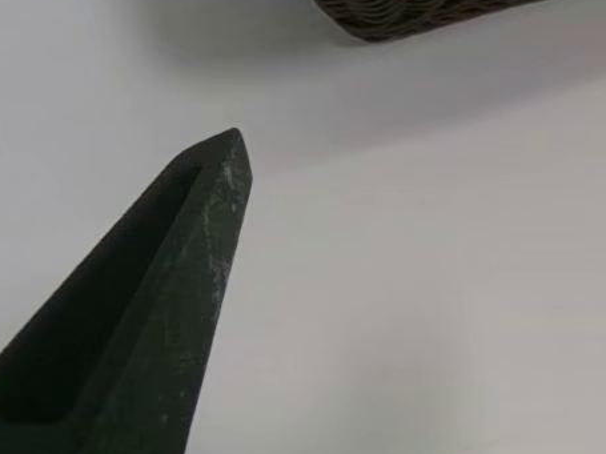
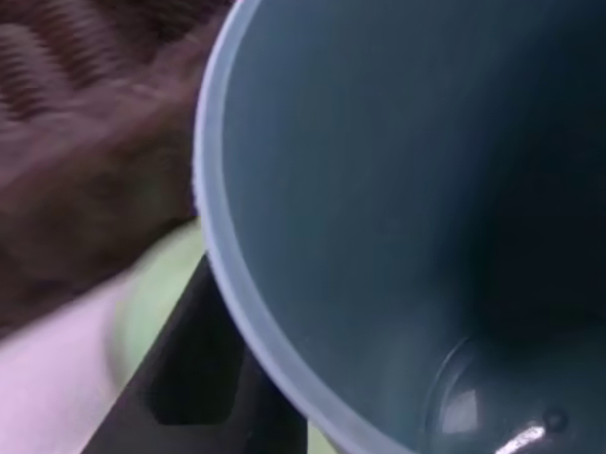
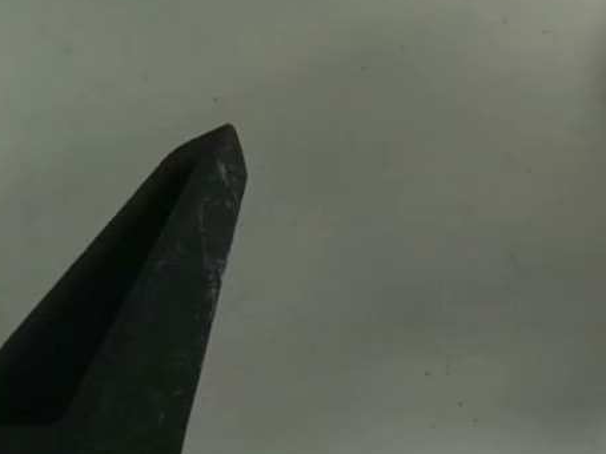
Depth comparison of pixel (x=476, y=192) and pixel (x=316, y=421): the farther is pixel (x=316, y=421).
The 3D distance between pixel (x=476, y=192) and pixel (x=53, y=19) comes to 7.8 centimeters.
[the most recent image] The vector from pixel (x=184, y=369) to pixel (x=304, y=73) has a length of 5.9 centimeters.
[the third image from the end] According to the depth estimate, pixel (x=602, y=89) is 31.9 centimeters from the camera.
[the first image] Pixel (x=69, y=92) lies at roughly 38.4 centimeters from the camera.
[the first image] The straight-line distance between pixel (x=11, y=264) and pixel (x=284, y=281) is 10.6 centimeters.
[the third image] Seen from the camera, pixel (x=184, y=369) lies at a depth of 10.6 centimeters.
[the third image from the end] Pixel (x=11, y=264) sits 35.2 centimeters from the camera.
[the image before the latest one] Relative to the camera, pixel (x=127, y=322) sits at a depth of 28.3 centimeters.
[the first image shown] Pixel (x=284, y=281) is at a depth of 31.9 centimeters.
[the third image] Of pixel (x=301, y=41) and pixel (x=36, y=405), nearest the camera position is pixel (x=36, y=405).
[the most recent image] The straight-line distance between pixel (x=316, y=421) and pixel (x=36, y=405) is 8.4 centimeters.
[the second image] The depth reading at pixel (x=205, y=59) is 21.7 centimeters.
